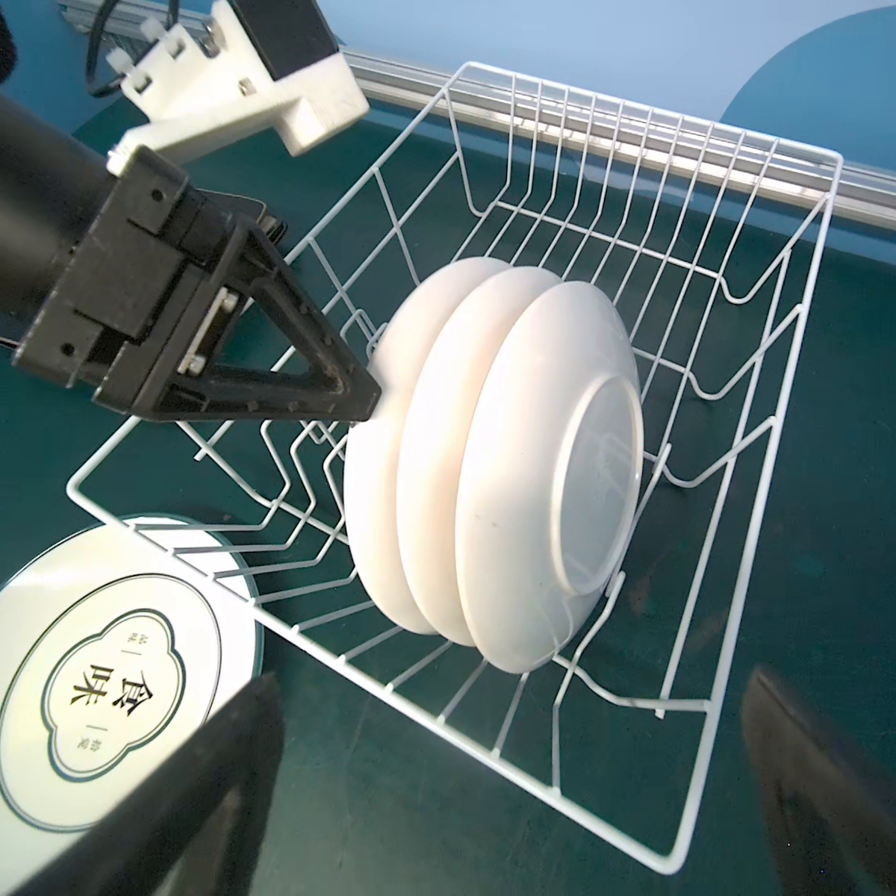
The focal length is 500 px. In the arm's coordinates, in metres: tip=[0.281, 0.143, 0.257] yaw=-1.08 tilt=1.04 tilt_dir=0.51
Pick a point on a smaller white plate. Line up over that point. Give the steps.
Smaller white plate: pixel (476, 331)
Spot straight below the gripper: (509, 735)
Gap right in the image ≈ -0.011 m
Gap up in the image ≈ 0.142 m
Image right, in the arm's axes = (cos(yaw), sin(yaw)) = (cos(-1.08), sin(-1.08)) = (0.471, -0.882)
Image up, in the arm's axes = (-sin(yaw), cos(yaw)) = (0.882, 0.471)
Move = gap right × image right + gap up × image up = -0.011 × (0.471, -0.882) + 0.142 × (0.882, 0.471) = (0.120, 0.077) m
Goal = tip + move = (0.281, 0.143) + (0.120, 0.077) = (0.401, 0.220) m
Length of the move = √(0.120² + 0.077²) = 0.143 m
Lined up before the move (within 0.02 m)? 0.143 ≥ 0.02, so no
